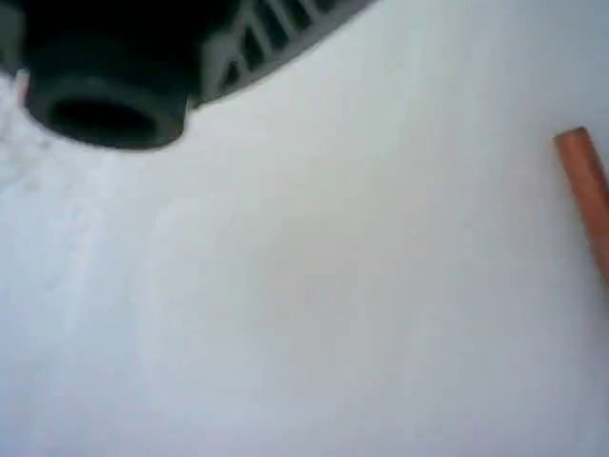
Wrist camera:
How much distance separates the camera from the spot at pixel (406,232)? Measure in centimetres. 23.9 centimetres
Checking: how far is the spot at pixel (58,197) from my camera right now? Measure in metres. 0.238 metres
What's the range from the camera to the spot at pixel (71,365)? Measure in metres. 0.226 metres
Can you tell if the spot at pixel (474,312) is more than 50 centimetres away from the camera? No
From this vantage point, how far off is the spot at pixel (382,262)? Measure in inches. 9.3 inches
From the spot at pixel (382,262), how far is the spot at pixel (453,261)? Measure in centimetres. 3.9 centimetres
